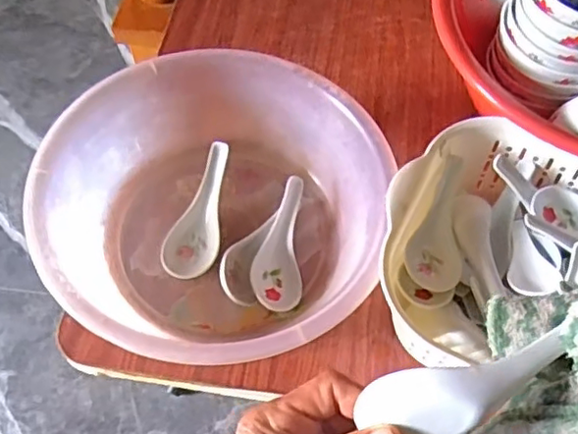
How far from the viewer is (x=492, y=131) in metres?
0.523

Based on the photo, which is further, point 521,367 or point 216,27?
point 216,27

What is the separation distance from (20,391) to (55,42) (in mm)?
720

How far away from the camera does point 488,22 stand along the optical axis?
616mm

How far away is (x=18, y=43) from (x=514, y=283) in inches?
46.57

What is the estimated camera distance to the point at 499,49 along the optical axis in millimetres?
583

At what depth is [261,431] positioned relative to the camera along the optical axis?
295 mm

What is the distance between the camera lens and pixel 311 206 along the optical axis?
582mm

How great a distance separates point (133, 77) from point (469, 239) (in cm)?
31.7

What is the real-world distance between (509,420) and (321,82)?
0.337m

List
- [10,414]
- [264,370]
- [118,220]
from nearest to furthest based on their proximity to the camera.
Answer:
[264,370] → [118,220] → [10,414]

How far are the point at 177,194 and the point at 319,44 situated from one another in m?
0.249

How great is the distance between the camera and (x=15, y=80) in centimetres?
128.7

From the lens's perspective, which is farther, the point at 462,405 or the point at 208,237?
the point at 208,237

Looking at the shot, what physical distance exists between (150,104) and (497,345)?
38.3 cm

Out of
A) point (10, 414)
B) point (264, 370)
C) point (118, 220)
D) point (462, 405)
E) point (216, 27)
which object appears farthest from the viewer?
point (10, 414)

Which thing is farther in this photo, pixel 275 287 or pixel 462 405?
pixel 275 287

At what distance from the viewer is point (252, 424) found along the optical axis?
29.9cm

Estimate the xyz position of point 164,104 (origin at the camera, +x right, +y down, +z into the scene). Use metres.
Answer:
(-0.114, -0.103, 0.573)

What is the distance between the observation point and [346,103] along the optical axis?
21.31 inches

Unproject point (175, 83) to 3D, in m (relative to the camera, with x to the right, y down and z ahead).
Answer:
(-0.103, -0.120, 0.567)

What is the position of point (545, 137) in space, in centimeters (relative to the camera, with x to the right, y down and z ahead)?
(21.4, -6.6, 51.1)

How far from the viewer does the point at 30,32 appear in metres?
1.316
